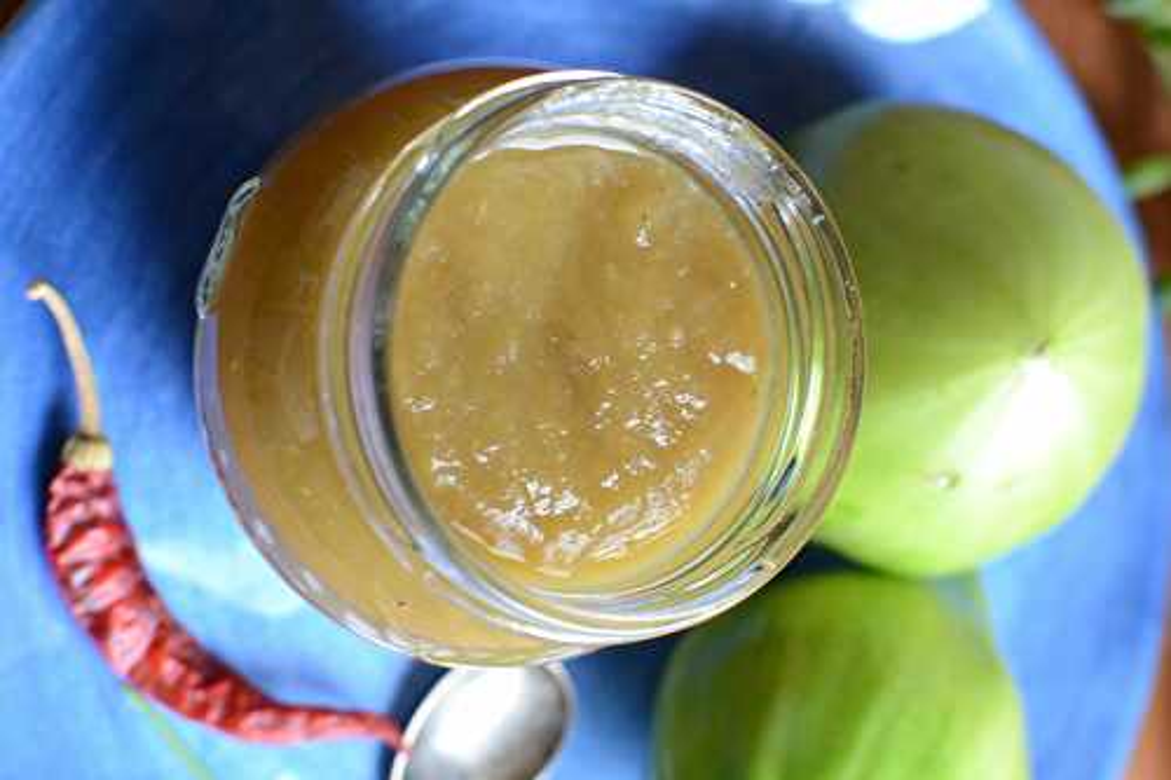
How far do you reckon the glass jar at (343, 322) is from the jar rim at (797, 286)? (in centimetres) Leave out the unit.
5.9

What's the camera's distance to the chili pepper stem at (83, 378)? (in centimetres) Leave out the unit.
29.9

How far does the jar rim at (797, 286) lie from the point of view of this shot? (in centimetres) Leave out the unit.
27.3

How far is the jar with sauce at (530, 364) from me, looking through this camera? (in centimetres) Leave out the unit.
26.1

How far is the jar with sauce at (530, 364) from the green tomato at (973, 336)? (in centimetres) Leave out the unit.
7.0

Give me the range from the camera to the spot at pixel (279, 62). (in centimetres) Leave out the unit.
31.6

Please give distance of the dried red chili pepper at (137, 605) from the spot at pixel (406, 624). (in centimetres) Leave out the unit.
5.8

camera-to-green tomato at (973, 336) minus camera-to-glass jar at (343, 322)? (in centimetres) Leave out the unit.
4.0

